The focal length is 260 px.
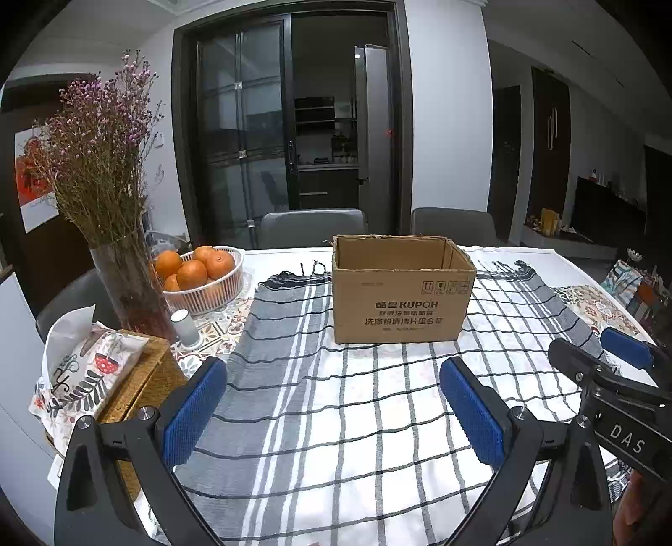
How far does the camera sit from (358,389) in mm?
363

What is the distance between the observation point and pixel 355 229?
32.87 inches

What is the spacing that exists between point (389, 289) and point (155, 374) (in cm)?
36.4

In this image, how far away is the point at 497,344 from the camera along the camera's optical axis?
41.3 cm

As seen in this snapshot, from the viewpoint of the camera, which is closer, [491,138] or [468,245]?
[468,245]

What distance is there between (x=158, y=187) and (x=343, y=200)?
2464mm

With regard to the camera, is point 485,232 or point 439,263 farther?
point 485,232

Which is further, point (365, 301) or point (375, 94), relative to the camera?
point (375, 94)

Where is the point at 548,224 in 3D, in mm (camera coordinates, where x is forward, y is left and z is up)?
(1967, -2287, 641)

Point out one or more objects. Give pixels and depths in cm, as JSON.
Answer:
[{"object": "open brown cardboard box", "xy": [402, 289], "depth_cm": 38.0}, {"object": "small white bottle", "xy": [184, 328], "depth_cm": 41.6}, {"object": "wicker tray", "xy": [162, 369], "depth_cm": 29.7}]

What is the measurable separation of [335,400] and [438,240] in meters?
0.355

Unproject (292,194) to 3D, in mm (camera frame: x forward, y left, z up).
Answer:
(1621, 267, 603)

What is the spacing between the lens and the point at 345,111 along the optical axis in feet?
9.701

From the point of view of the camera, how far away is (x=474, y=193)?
1491 mm

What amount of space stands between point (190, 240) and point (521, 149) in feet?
11.476

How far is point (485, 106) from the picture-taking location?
1.164 metres

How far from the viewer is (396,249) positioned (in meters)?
0.499

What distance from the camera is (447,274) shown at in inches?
14.24
